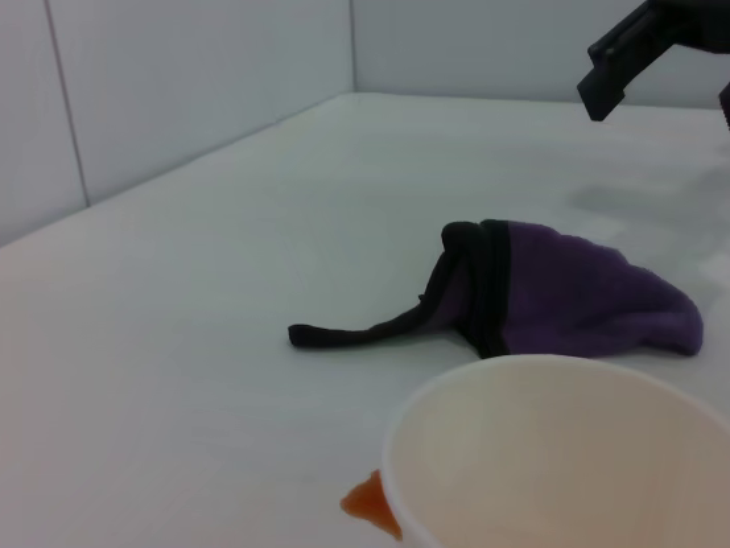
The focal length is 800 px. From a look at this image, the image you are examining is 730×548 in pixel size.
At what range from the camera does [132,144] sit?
576 millimetres

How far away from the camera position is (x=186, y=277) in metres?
0.435

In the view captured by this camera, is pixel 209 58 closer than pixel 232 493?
No

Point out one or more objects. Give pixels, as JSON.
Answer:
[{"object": "cup", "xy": [573, 481]}]

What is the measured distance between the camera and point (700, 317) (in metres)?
0.353

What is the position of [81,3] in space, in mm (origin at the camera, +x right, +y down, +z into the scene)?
(-181, -173, 516)

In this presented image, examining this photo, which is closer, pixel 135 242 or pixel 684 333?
pixel 684 333

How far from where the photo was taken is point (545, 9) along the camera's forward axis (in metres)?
0.751

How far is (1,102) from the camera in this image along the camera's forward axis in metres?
0.475

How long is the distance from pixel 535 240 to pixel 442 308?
0.049 m

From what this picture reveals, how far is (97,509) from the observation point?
26.8 cm

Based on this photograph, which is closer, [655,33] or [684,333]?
[684,333]

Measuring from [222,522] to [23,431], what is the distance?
0.330ft

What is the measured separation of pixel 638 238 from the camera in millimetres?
465

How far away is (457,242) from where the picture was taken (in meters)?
0.345

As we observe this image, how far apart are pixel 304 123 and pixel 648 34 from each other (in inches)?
15.13

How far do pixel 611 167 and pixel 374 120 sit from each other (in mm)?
237

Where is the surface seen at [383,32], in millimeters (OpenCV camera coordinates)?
(19, -246, 822)
